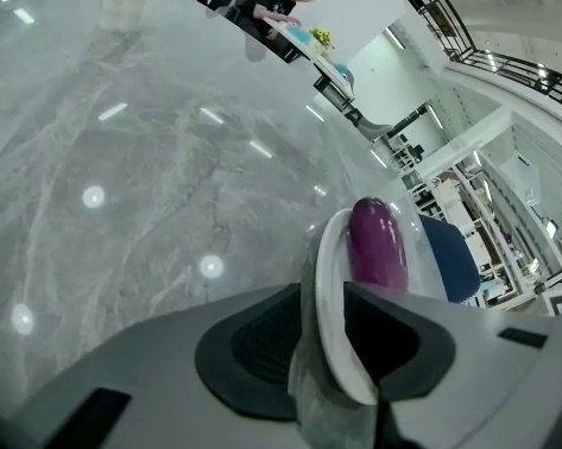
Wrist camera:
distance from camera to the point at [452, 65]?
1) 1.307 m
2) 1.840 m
2)
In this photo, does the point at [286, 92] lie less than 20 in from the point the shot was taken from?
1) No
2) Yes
2)
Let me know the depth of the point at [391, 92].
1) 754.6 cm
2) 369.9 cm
2)
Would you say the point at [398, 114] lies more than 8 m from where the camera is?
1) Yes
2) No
2)
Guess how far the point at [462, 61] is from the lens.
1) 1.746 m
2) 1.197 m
1)
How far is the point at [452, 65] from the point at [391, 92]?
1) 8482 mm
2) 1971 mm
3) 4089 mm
2)
